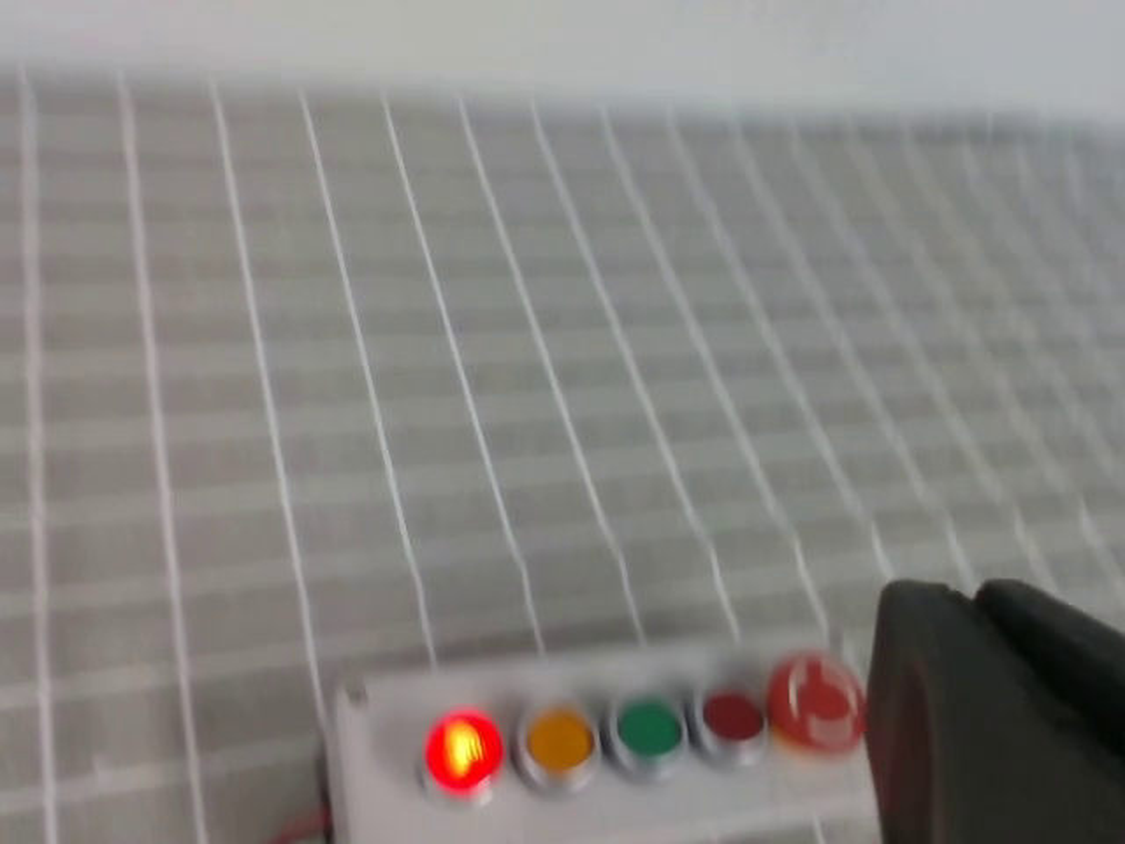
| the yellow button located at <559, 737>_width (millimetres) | 23 |
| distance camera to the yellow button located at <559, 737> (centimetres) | 35.6 |
